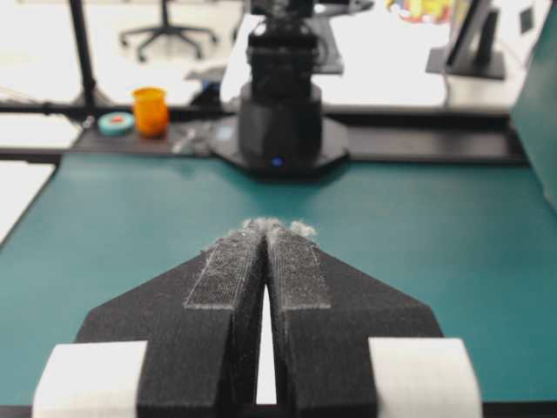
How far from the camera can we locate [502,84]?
1.139 meters

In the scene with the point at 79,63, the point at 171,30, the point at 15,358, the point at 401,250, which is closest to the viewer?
the point at 15,358

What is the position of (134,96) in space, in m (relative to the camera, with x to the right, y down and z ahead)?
(-0.220, -0.189, 0.886)

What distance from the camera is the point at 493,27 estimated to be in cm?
123.0

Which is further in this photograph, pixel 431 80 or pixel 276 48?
pixel 431 80

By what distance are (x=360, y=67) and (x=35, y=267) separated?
2.691ft

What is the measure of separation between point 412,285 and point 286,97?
0.292 m

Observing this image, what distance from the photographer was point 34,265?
0.600 metres

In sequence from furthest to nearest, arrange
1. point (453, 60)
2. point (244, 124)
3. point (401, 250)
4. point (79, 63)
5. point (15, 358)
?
point (453, 60)
point (79, 63)
point (244, 124)
point (401, 250)
point (15, 358)

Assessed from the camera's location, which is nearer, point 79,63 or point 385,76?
point 79,63

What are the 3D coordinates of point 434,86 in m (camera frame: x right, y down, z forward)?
(0.312, -0.255, 1.105)

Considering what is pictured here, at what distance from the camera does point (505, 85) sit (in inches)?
44.67

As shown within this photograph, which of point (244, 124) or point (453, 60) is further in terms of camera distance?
point (453, 60)

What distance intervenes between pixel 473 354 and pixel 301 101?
1.245 ft

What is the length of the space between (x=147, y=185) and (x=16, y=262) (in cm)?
20.4

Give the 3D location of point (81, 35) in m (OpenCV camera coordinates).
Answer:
(-0.314, -0.295, 0.916)

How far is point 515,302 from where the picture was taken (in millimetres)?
570

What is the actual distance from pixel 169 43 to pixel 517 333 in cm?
268.6

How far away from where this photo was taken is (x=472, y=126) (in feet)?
3.106

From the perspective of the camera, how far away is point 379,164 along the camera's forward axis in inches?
32.48

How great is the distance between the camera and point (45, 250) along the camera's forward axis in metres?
0.621

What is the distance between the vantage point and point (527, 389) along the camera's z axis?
1.557ft

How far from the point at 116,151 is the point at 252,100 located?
0.754 ft
